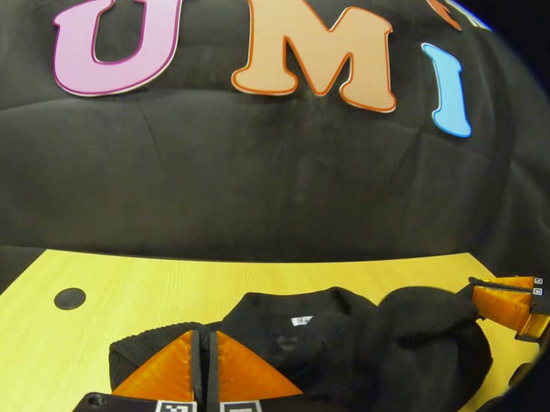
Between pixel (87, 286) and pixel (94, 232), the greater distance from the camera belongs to pixel (94, 232).
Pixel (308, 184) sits 0.460m from the camera.
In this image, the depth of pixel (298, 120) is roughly 0.420m.
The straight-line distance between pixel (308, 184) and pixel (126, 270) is 0.368m.
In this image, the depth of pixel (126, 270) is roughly 0.342m.
